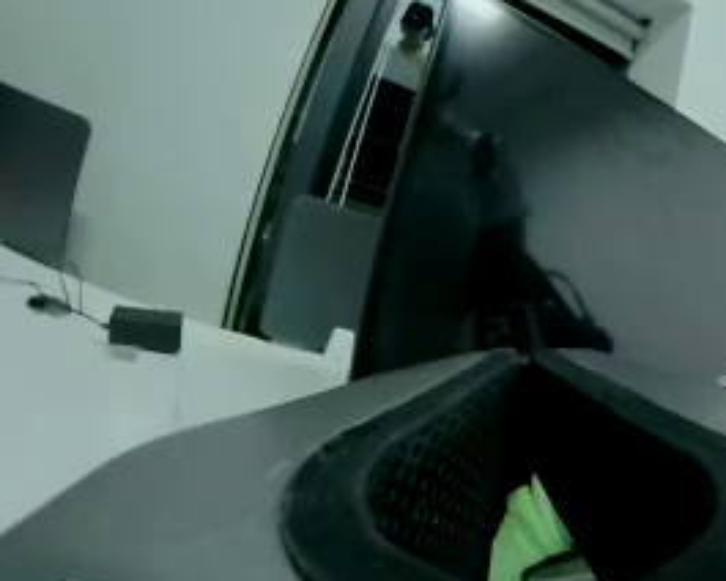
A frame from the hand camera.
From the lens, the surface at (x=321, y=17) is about 30.8 inches away.
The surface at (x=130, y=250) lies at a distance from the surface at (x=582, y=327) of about 35.9 inches.
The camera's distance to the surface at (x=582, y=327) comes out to 11.0 inches.
